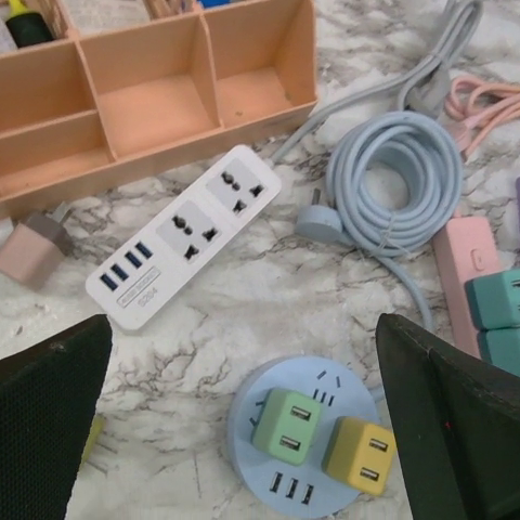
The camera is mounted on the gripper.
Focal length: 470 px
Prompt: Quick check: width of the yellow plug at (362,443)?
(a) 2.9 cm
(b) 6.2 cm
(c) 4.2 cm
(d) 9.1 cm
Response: c

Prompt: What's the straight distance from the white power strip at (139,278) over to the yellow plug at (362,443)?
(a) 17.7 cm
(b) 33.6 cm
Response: a

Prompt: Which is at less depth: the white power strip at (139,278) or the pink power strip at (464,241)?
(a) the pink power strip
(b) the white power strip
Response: b

